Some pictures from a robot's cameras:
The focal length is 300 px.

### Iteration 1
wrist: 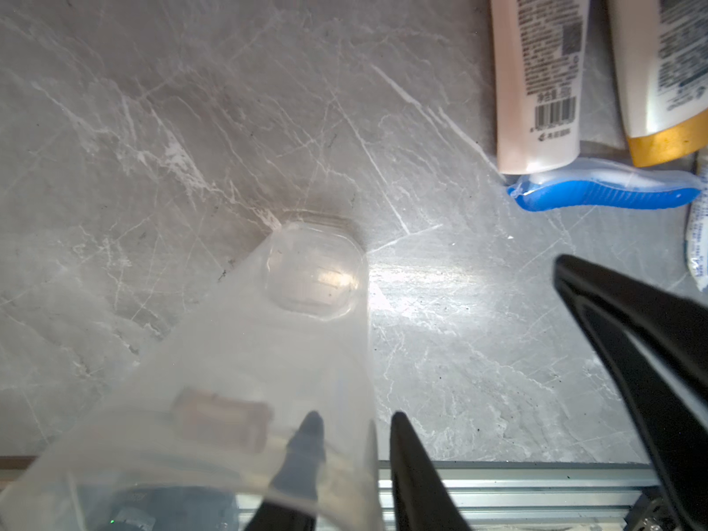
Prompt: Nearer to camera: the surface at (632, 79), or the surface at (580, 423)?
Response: surface at (632, 79)

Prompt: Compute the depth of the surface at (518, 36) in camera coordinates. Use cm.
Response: 12.6


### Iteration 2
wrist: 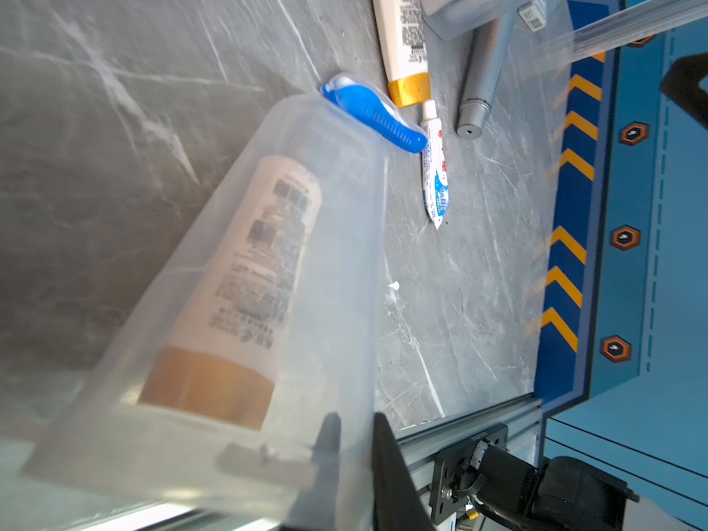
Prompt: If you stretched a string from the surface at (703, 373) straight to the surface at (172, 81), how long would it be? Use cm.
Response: 76.3

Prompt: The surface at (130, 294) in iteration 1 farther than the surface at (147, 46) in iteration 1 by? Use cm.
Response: 5.1

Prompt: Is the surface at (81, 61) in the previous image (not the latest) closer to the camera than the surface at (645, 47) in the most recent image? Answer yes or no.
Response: Yes.


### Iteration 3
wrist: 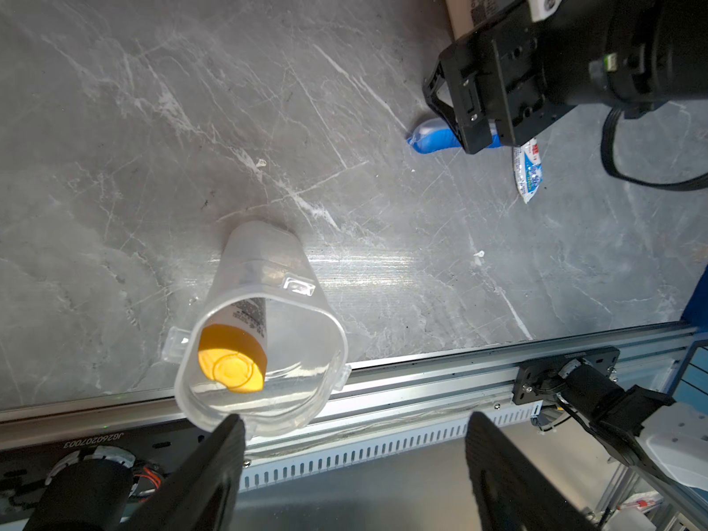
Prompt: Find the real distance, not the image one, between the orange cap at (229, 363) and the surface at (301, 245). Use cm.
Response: 12.3

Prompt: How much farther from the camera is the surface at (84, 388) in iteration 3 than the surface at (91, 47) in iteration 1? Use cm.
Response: 12.2


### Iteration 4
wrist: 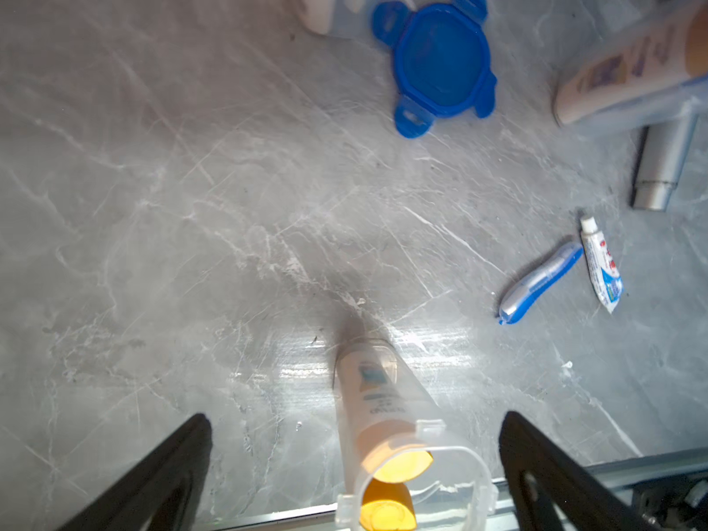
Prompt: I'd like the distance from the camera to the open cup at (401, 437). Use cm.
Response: 16.1


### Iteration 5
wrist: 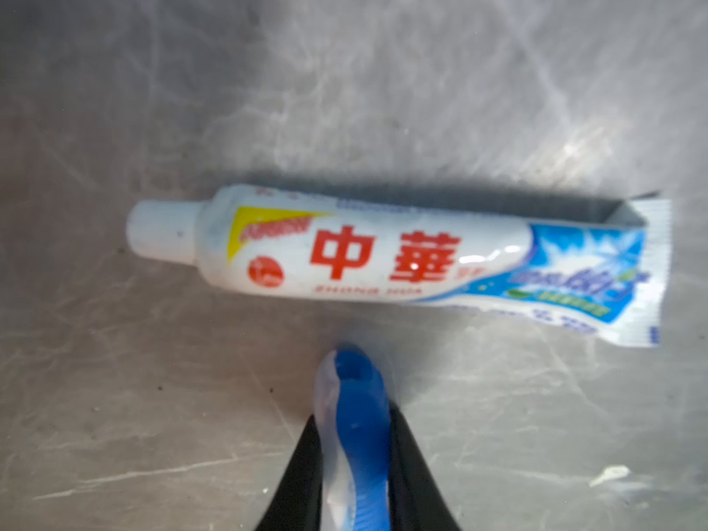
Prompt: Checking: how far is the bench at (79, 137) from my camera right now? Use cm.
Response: 6.3


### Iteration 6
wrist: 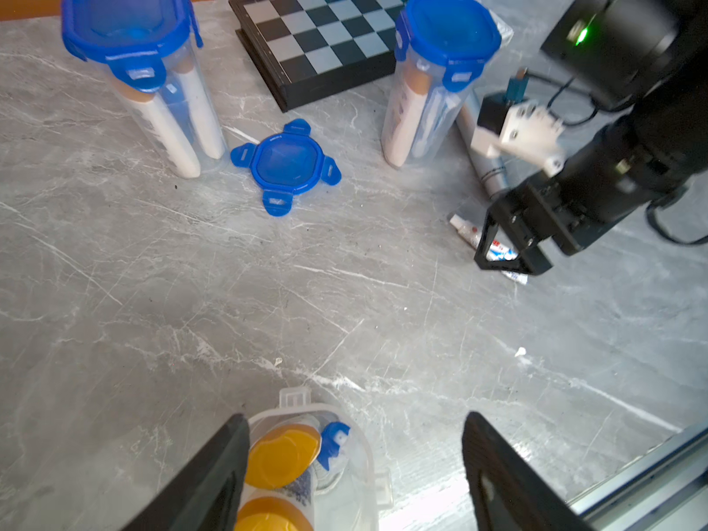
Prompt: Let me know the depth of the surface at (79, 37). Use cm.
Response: 20.3

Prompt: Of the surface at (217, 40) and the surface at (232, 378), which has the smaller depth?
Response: surface at (232, 378)

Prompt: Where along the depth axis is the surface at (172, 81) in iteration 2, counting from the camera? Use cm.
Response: 13.8

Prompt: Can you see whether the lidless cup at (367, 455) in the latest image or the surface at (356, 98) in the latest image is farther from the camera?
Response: surface at (356, 98) in the latest image

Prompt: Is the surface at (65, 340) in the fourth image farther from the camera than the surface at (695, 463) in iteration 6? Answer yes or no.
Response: No.

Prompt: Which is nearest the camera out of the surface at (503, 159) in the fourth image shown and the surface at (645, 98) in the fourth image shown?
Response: surface at (645, 98) in the fourth image shown

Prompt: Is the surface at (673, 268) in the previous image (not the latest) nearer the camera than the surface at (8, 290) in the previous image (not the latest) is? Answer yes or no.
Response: Yes.

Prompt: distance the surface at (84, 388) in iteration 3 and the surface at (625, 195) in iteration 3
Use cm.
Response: 61.8

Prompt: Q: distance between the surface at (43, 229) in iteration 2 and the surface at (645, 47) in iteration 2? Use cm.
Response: 93.7

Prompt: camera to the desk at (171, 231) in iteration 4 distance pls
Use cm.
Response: 24.3

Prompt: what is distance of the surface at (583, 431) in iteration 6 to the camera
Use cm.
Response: 29.1

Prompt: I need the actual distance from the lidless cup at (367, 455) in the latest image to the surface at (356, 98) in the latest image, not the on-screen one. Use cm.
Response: 39.6

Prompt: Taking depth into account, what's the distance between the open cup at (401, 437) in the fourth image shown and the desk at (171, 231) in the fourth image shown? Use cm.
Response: 22.3

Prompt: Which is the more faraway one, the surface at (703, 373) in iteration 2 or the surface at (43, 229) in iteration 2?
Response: surface at (703, 373) in iteration 2

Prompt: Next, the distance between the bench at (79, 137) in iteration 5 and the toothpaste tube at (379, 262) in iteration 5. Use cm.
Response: 6.9

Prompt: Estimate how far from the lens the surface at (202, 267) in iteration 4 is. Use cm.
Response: 25.1

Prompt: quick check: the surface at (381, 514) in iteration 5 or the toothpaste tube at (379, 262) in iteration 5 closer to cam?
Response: toothpaste tube at (379, 262) in iteration 5

